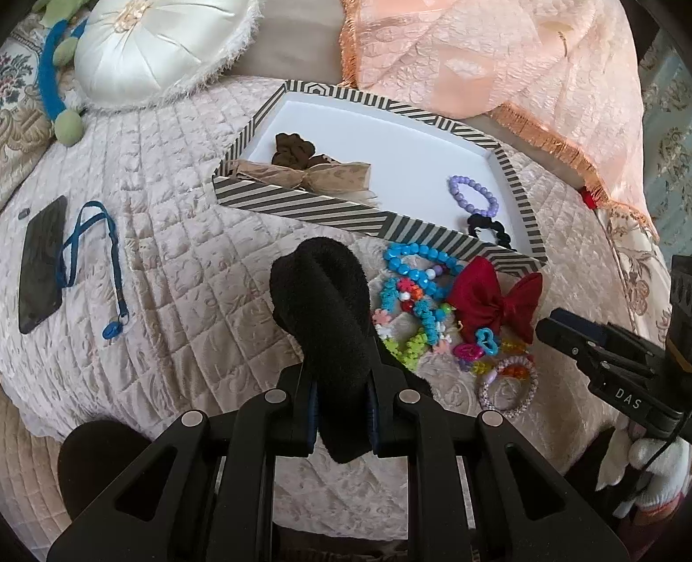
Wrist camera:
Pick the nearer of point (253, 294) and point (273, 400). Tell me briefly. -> Point (273, 400).
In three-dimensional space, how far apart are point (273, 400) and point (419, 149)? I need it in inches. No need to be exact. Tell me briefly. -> That's roughly 14 in.
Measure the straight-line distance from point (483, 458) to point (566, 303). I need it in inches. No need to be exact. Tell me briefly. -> Looks like 12 in.
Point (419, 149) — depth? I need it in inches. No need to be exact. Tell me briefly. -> Its depth is about 13 in.
